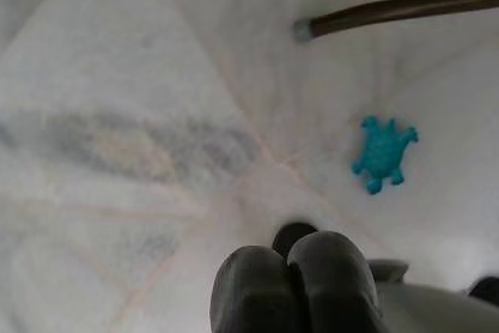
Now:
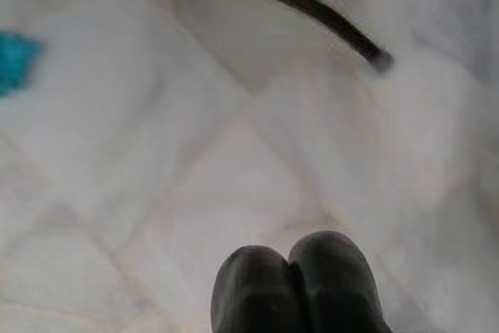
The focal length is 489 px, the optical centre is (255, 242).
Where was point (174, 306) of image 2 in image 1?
out of view
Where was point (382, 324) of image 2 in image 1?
on the gripper
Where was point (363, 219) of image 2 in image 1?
hidden
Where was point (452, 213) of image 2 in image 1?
hidden
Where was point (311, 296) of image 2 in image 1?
on the gripper
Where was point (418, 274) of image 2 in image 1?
hidden
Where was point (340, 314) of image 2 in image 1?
on the gripper
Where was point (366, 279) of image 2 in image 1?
on the gripper
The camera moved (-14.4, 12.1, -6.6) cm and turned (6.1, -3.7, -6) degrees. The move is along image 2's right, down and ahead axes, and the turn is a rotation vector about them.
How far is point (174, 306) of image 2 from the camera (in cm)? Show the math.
Same point in image 1: out of view, so can't triangulate
Estimated depth ≈ 67.6 cm
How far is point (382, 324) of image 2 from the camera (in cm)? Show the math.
Same point in image 1: it moves with the camera, so can't triangulate
Estimated depth ≈ 7.0 cm
